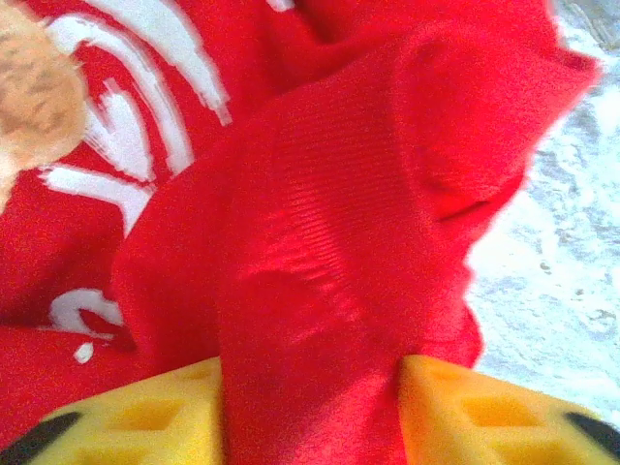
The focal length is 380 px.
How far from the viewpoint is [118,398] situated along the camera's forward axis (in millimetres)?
69

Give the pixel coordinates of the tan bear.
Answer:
(34, 87)

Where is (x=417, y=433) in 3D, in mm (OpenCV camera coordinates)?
(23, 44, 83)

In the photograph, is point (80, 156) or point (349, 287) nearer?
point (349, 287)

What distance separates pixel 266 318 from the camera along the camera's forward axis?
7.6 cm

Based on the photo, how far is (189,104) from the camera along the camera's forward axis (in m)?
0.142

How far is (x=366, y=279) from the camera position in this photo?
0.266 feet

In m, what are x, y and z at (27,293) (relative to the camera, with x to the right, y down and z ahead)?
(-0.106, 0.022, 0.139)

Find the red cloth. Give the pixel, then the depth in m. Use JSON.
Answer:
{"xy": [320, 321], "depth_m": 0.078}

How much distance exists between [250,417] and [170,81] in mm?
120

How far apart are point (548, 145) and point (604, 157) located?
0.037 meters

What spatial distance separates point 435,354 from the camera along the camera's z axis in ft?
0.287

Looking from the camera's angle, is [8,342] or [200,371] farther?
[8,342]

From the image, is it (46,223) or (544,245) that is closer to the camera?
(46,223)

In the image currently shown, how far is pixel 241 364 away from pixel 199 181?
50mm

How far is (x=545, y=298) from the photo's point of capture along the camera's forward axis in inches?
8.88

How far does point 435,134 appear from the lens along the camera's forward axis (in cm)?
8.5

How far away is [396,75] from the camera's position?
0.076m

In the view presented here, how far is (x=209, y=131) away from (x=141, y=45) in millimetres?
37
